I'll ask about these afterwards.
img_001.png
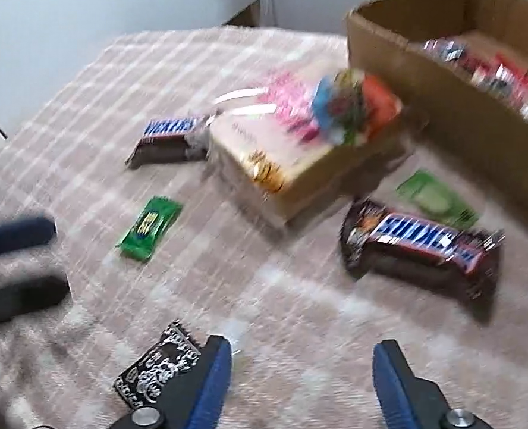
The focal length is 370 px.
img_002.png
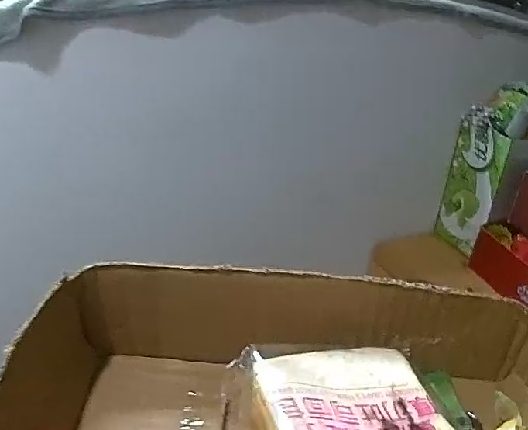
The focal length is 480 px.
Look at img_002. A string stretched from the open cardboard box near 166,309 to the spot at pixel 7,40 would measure 15.5 in.
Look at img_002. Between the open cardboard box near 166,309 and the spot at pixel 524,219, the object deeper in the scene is the spot at pixel 524,219.
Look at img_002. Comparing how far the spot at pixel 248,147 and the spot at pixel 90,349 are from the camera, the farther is the spot at pixel 248,147.
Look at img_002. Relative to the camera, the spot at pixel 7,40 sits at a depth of 17.5 in.
